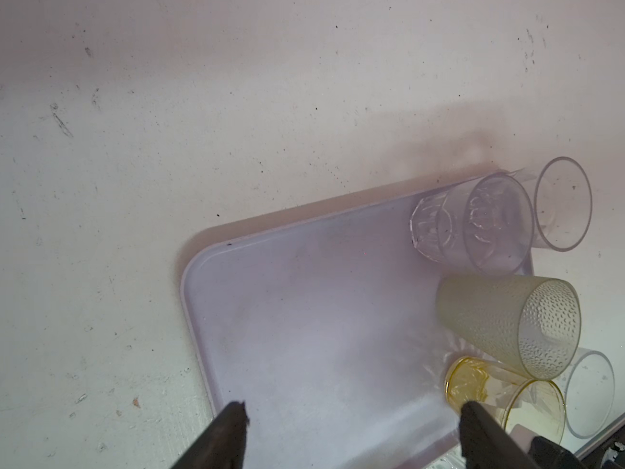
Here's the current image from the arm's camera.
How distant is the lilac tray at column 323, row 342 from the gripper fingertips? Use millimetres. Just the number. 215
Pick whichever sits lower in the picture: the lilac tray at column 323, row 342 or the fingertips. the fingertips
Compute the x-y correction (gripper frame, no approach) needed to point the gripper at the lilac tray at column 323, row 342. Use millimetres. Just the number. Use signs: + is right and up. [-25, -129]
